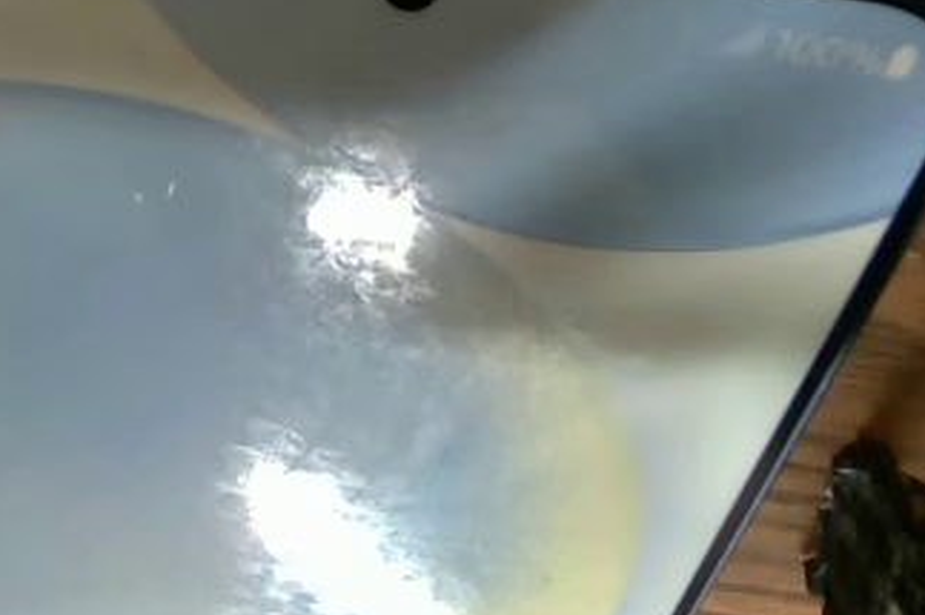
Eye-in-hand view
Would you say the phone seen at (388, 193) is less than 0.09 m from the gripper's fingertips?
Yep.

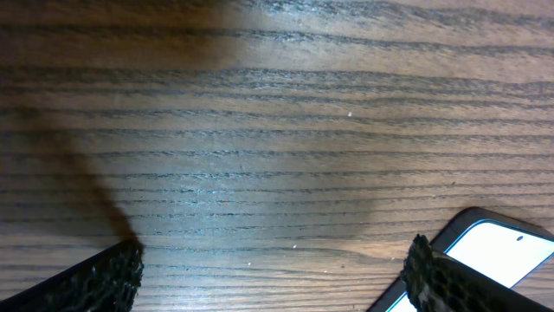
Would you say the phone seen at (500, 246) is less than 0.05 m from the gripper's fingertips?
Nope.

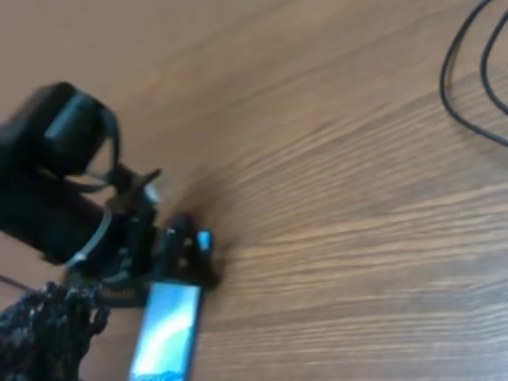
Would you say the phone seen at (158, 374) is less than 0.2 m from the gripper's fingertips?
Nope.

